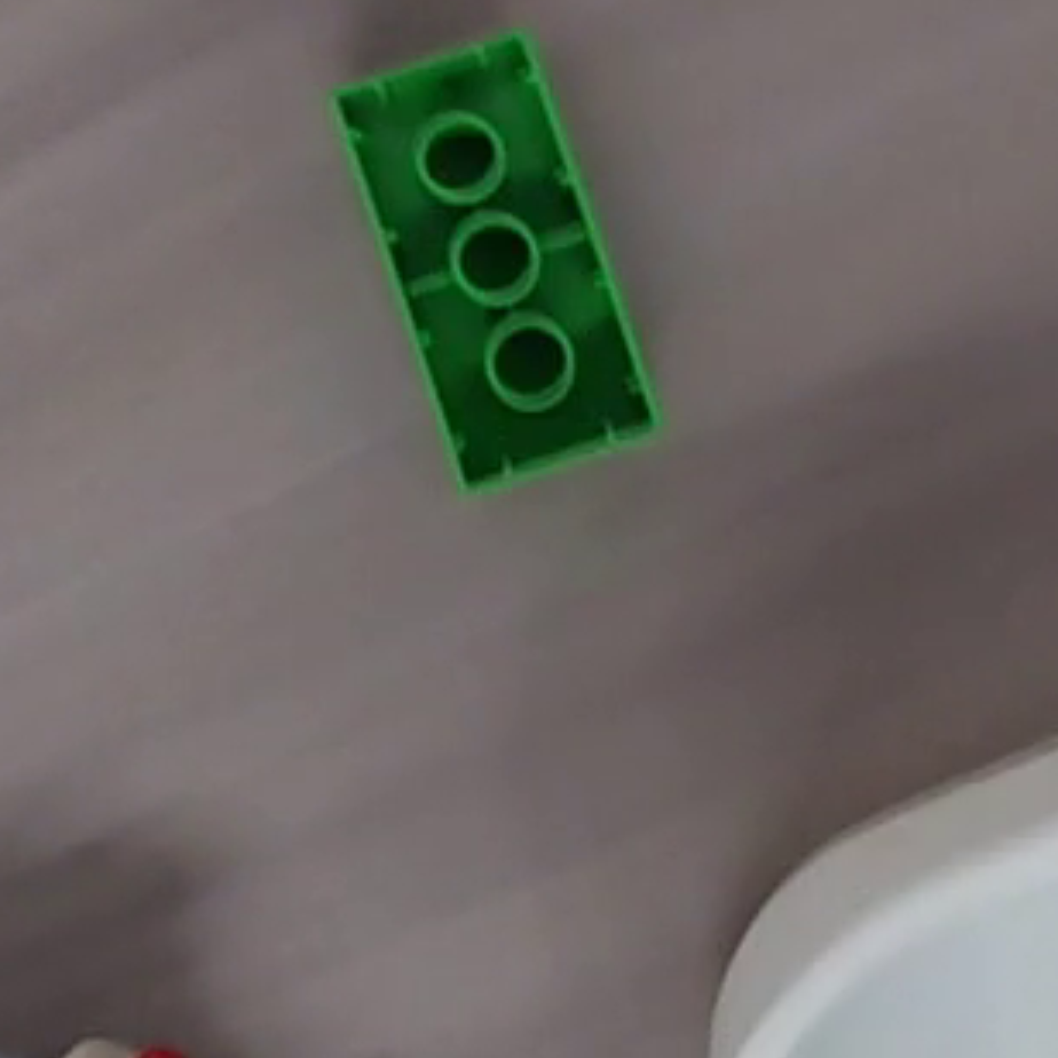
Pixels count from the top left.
**Question:** Estimate the physical length of the green lego at (x=455, y=142) from the picture.
Options: 2.8 centimetres | 4.2 centimetres | 6.4 centimetres | 9.5 centimetres
**Answer:** 6.4 centimetres

